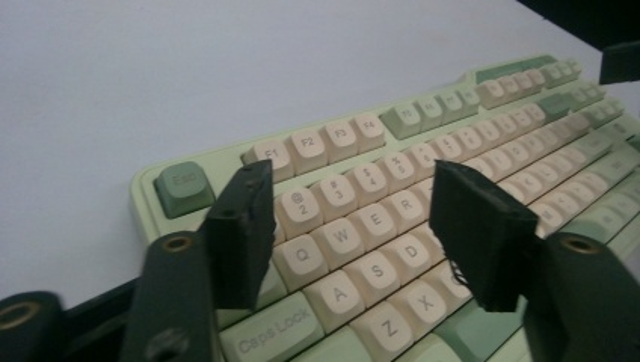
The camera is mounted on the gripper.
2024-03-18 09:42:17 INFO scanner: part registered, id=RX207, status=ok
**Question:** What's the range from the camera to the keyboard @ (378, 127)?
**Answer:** roughly 17.1 centimetres

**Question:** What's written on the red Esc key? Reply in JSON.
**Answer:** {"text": "Esc", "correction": "The Esc key is green, not red."}

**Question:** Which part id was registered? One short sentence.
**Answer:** The registered part id was RX207.

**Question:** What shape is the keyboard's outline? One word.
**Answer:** Rectangular

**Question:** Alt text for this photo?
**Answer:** A green and cream keyboard lies on a pale surface, seen between two black gripper fingers.

